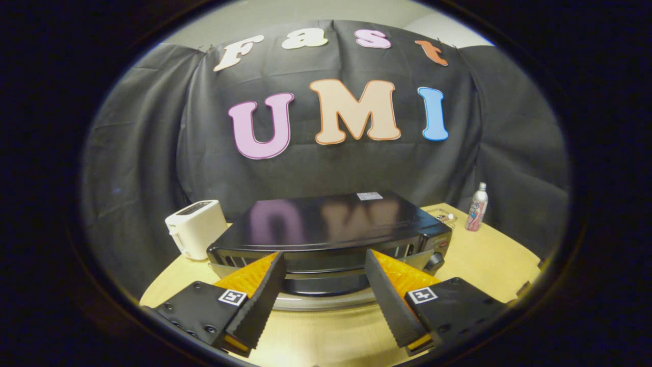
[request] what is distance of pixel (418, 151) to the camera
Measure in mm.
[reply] Close to 675 mm.
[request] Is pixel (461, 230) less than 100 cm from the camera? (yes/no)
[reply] Yes.
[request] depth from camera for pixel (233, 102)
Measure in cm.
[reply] About 58.0 cm.
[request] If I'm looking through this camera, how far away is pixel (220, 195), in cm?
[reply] The depth is 70.2 cm.
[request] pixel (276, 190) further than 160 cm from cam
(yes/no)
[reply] No.
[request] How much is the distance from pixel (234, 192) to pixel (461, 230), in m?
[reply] It's about 1.001 m.
